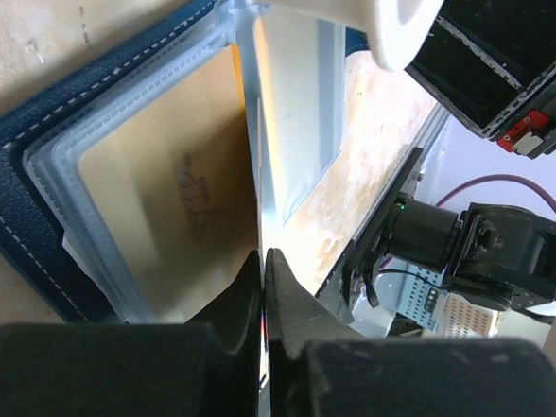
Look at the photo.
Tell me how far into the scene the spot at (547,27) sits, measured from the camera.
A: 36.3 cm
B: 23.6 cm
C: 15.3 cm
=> C
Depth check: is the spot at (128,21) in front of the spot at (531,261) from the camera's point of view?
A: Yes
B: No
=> A
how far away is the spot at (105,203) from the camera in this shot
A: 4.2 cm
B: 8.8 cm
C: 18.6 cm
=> B
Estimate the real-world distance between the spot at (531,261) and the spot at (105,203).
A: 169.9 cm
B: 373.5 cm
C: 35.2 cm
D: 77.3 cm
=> C
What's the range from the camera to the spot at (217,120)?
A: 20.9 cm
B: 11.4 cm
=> B
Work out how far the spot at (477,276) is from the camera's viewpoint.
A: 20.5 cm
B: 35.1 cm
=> B
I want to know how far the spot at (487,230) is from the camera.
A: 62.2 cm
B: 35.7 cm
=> B
